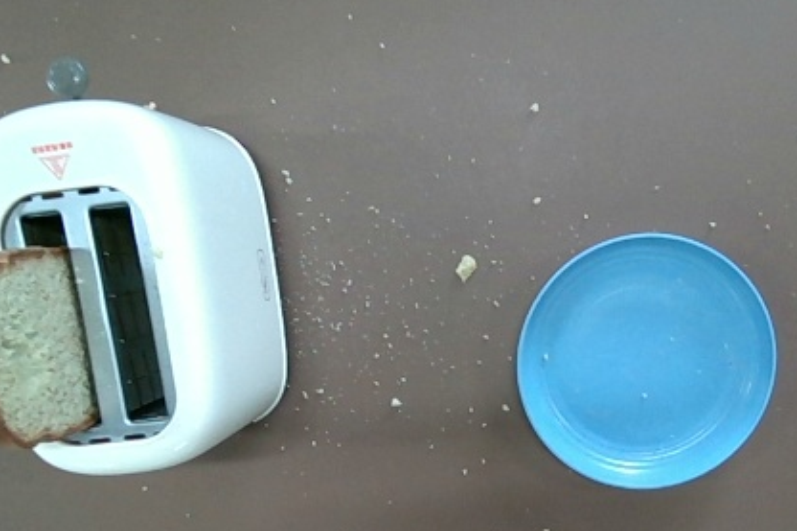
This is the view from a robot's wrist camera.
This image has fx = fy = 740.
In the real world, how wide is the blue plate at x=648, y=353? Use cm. 19.4 centimetres
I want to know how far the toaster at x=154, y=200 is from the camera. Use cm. 42.0 centimetres
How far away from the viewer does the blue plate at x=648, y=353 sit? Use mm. 580 millimetres
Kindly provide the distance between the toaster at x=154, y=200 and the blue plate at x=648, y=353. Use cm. 36.5 centimetres
